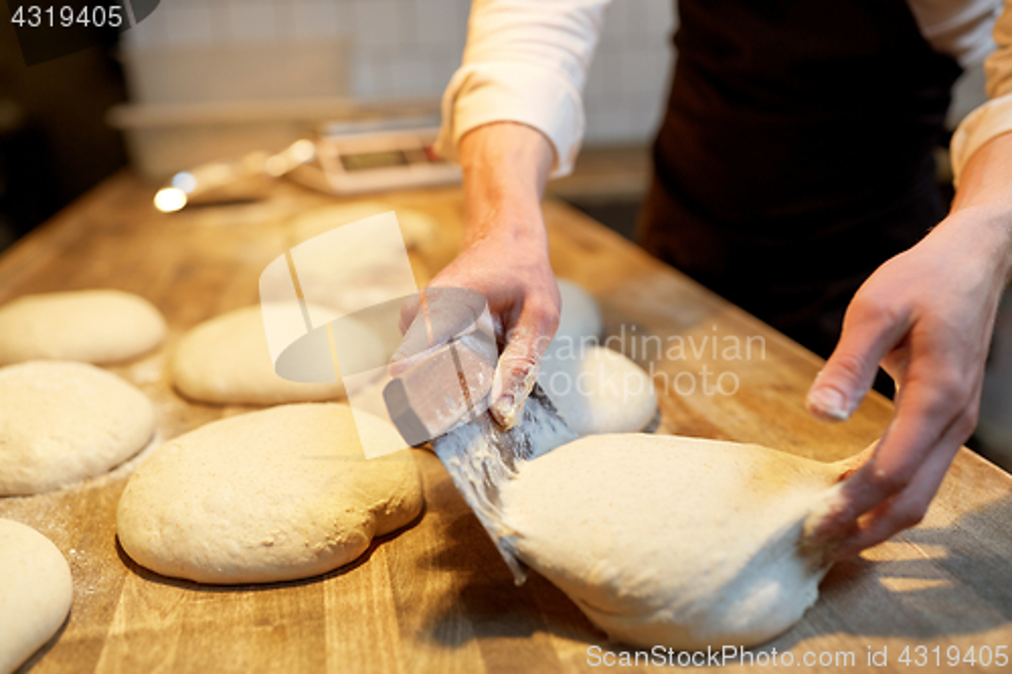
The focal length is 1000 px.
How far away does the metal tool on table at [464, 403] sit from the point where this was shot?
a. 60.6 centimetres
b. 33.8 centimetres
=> a. 60.6 centimetres
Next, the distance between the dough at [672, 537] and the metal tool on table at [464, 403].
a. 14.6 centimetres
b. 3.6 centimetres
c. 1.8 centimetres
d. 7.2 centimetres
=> a. 14.6 centimetres
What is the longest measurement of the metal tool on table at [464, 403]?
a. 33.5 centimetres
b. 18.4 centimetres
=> b. 18.4 centimetres
